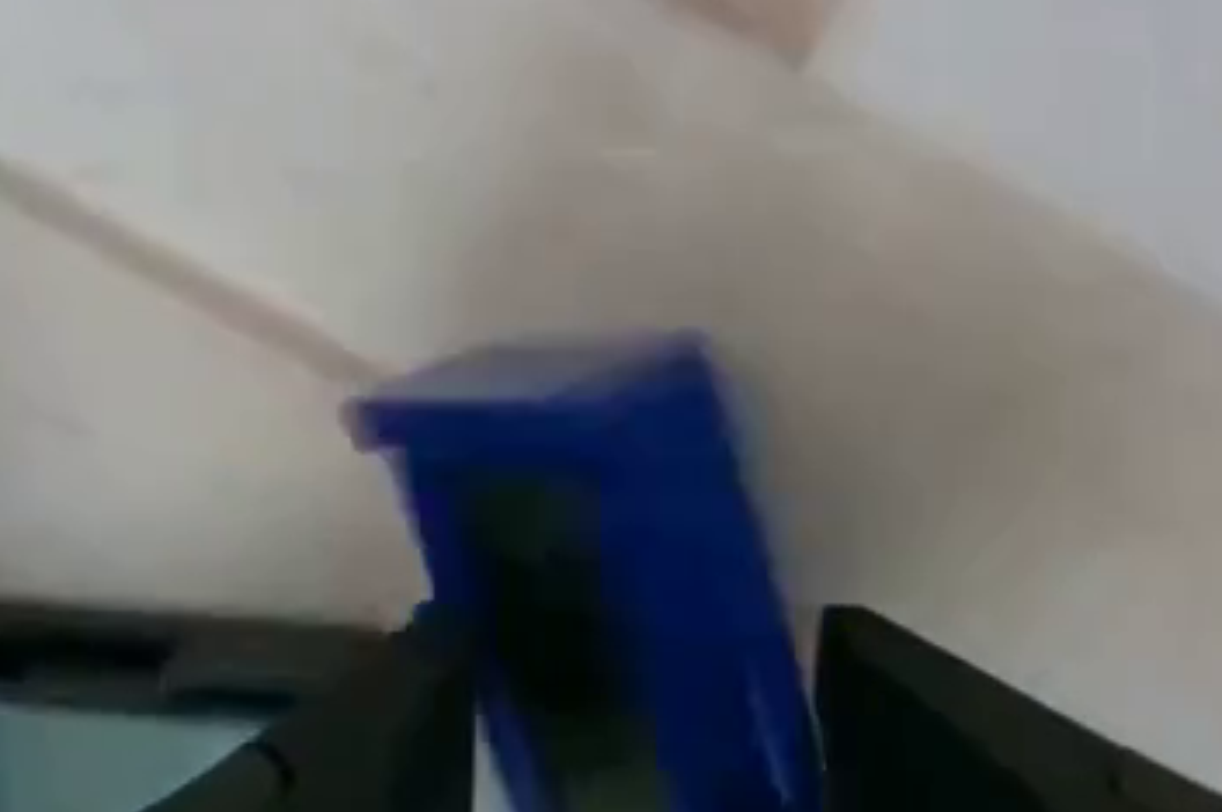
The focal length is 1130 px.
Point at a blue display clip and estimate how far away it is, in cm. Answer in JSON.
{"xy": [557, 438], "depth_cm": 8.9}
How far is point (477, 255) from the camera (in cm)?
10.7
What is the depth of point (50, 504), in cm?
12.1
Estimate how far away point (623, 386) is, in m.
0.09
